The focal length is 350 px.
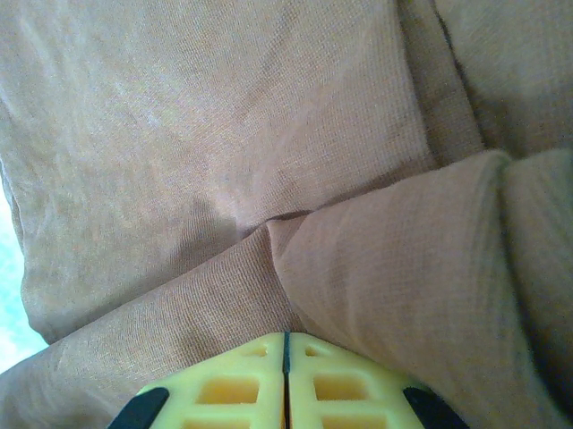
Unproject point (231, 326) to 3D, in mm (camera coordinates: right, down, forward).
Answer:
(-16, 31, 100)

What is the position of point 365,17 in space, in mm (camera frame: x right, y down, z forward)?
(20, -50, 87)

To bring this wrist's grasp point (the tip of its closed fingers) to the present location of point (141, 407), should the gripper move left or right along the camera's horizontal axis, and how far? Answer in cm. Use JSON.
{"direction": "left", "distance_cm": 2.5}

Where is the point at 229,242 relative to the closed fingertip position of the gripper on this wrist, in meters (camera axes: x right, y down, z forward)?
(-0.021, -0.027, 0.034)

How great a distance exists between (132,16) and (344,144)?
116 mm

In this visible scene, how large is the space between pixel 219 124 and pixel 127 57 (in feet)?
0.202

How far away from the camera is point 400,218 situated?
0.064 meters

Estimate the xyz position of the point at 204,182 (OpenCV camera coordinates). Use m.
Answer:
(-0.032, -0.014, 0.137)

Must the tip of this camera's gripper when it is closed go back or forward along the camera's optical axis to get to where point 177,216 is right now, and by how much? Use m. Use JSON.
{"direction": "forward", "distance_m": 0.052}

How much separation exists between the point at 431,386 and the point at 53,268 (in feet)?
0.654

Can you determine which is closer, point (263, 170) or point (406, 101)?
point (406, 101)

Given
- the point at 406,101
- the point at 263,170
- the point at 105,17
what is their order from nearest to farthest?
the point at 406,101
the point at 263,170
the point at 105,17

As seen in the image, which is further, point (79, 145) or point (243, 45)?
point (79, 145)

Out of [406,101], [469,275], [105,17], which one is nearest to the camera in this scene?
[469,275]

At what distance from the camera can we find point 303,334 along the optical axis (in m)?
0.088

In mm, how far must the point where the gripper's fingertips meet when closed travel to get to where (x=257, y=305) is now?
15

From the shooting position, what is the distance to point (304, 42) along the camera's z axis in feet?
0.332

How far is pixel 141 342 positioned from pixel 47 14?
177 mm

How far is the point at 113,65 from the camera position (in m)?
0.157

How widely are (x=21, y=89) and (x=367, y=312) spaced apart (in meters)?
0.232

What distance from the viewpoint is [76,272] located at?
0.181m

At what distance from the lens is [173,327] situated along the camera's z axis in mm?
108

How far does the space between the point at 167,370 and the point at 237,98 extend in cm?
9.2

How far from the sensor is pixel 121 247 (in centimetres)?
16.5

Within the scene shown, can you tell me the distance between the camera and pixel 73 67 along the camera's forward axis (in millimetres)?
175

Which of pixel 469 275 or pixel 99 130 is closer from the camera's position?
pixel 469 275

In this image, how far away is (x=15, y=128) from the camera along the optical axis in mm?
202
